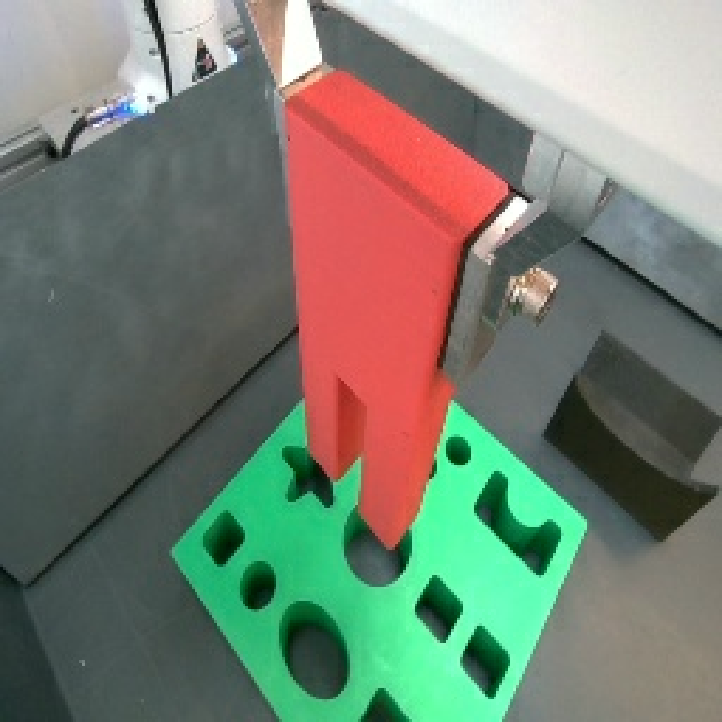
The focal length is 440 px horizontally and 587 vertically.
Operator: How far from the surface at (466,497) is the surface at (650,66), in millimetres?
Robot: Around 318 millimetres.
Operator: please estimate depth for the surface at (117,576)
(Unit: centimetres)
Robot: Around 37.1 centimetres.
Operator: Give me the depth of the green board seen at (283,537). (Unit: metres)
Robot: Around 0.338 metres.
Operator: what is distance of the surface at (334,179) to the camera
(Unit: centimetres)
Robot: Around 12.9 centimetres.
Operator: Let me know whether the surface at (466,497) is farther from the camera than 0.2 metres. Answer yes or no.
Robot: Yes.
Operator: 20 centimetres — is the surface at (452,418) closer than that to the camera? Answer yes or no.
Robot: No.
